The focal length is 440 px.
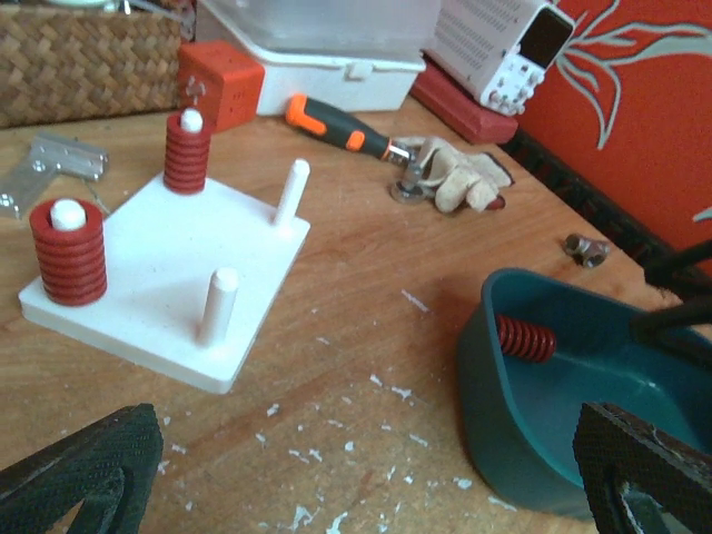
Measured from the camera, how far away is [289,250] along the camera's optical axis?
323 mm

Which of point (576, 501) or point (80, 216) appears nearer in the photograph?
point (80, 216)

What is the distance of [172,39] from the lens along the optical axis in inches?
13.91

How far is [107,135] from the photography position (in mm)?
358

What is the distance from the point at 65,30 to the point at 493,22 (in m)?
0.52

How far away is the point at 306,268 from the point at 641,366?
0.31 metres

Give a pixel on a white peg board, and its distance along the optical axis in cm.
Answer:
(168,279), 26.7 cm

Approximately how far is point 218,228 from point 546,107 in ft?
1.98

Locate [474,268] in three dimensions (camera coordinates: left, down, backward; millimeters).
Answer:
(-108, -4, -424)

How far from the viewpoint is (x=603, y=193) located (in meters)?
0.67

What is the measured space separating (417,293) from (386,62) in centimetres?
30.8

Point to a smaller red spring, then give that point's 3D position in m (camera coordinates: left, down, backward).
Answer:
(187,151), at (0.121, -0.082, -0.295)

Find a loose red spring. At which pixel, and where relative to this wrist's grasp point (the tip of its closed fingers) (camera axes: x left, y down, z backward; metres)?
(523, 339), offset (-0.123, 0.019, -0.239)

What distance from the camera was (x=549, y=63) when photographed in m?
0.62

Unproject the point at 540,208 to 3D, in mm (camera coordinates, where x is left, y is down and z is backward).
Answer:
(-235, -85, -577)

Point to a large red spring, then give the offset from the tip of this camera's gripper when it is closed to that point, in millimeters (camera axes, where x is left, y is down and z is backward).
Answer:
(67, 254), offset (143, -42, -110)

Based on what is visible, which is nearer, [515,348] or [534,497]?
[534,497]

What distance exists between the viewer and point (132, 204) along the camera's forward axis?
0.30 m

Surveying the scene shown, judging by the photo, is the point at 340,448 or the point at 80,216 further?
the point at 340,448

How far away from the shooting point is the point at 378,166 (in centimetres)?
49.2

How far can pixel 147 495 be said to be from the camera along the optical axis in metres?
0.09
